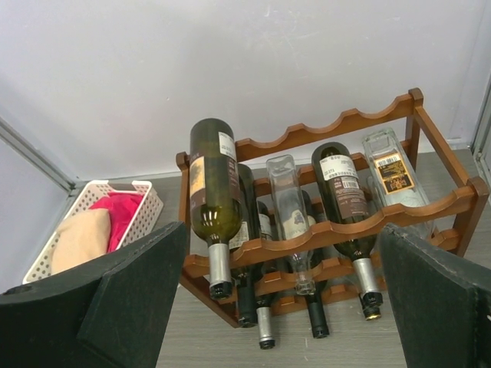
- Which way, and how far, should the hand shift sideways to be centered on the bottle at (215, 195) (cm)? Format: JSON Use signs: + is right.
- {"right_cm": -9.6}
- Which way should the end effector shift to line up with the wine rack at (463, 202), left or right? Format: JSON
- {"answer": "right"}
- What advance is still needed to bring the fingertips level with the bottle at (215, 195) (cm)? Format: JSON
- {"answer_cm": 20.8}
